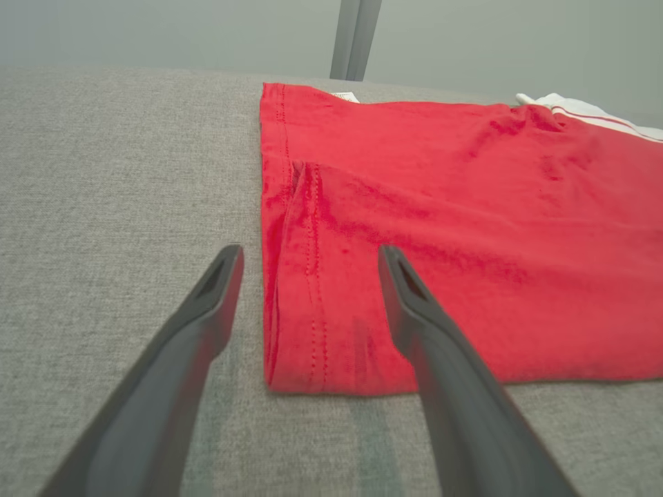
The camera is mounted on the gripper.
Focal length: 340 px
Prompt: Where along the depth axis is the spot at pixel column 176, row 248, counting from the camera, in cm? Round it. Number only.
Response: 15

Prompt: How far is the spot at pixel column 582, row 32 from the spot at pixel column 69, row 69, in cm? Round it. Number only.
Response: 87

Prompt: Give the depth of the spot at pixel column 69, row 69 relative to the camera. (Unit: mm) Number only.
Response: 257

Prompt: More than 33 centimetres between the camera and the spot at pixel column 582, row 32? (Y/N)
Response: Y

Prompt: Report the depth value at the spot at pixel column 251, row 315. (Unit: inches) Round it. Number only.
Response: 5

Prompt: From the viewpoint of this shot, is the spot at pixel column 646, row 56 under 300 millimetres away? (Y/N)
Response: N

